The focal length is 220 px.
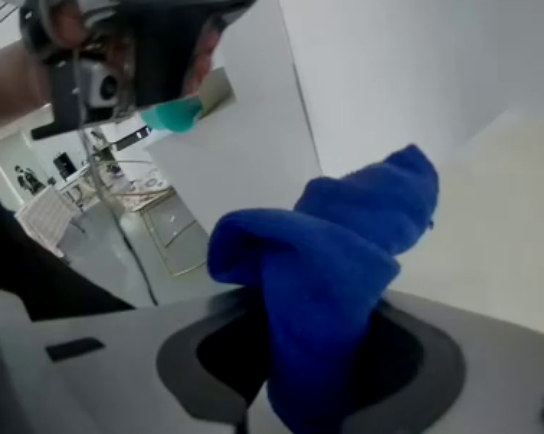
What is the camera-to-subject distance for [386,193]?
69 mm

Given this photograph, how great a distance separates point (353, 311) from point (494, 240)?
12.0 centimetres

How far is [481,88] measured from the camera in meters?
0.192

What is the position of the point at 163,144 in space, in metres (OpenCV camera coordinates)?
(-0.376, -0.232, 0.691)

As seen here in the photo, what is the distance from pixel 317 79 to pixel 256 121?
269 millimetres

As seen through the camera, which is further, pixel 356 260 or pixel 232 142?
pixel 232 142

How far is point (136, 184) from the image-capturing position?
121.3 cm

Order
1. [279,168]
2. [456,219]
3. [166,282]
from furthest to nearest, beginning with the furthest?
[166,282] → [279,168] → [456,219]

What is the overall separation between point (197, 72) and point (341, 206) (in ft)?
0.458

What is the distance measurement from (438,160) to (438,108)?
0.111 meters

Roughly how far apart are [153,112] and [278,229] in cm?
77.9

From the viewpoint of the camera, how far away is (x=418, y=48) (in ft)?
0.822

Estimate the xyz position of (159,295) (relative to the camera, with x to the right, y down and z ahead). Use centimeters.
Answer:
(-70.4, 49.7, 131.8)

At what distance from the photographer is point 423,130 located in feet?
1.130

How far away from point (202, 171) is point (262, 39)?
1.706 ft

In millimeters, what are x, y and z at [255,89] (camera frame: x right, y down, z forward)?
(-72, -443, 686)

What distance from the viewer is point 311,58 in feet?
1.855

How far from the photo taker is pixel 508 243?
0.091 metres

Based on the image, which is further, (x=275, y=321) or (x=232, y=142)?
(x=232, y=142)

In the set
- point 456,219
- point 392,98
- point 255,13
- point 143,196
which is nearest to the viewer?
point 456,219

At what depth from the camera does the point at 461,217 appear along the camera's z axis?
0.391 ft

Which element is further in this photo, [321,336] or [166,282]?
[166,282]

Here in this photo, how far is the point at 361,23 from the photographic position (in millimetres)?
322
